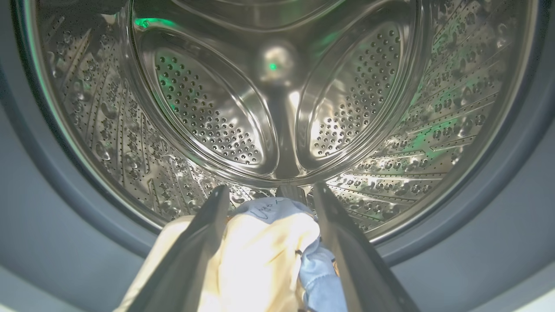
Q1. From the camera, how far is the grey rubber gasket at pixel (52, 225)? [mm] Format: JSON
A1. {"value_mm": 118}

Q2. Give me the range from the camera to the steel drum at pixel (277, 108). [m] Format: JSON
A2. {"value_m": 0.421}

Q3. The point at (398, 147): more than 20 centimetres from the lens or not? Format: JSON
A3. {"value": true}

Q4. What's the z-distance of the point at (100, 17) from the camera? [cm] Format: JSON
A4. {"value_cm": 28.5}

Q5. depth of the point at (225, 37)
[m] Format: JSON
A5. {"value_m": 0.353}

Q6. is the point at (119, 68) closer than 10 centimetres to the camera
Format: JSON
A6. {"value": false}

